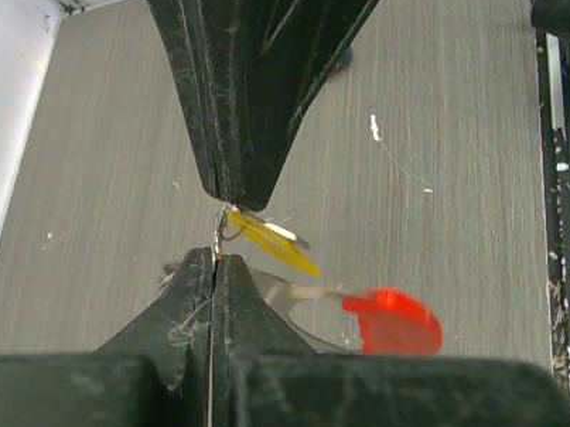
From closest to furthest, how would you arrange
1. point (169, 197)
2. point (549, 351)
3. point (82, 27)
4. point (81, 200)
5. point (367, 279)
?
point (549, 351)
point (367, 279)
point (169, 197)
point (81, 200)
point (82, 27)

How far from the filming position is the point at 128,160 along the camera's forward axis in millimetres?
720

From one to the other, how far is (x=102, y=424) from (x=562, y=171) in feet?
1.751

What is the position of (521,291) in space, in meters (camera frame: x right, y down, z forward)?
(0.193, 0.064, 0.484)

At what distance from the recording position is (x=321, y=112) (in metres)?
0.622

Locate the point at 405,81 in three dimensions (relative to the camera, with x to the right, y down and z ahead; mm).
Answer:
(124, -139, 594)

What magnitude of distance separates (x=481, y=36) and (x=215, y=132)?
1.725 feet

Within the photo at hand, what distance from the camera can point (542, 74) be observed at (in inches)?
21.27

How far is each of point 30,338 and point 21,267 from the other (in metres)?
0.107

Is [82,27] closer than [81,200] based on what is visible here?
No

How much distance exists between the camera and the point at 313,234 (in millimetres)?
576

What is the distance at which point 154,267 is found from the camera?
2.107 ft

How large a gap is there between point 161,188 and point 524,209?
400mm

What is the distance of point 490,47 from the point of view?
0.569m

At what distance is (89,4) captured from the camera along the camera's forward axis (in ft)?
2.987

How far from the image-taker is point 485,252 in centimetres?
50.5

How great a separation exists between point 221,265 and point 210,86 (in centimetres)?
4.1

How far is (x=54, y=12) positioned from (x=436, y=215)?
2.453 ft

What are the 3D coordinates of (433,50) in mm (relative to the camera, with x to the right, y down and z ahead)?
(153, -171, 593)

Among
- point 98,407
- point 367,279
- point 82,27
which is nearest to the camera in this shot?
point 98,407

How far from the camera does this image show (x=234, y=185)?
0.424ft

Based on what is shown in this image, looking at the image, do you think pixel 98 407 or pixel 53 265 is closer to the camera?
pixel 98 407

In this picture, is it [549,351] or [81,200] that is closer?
[549,351]
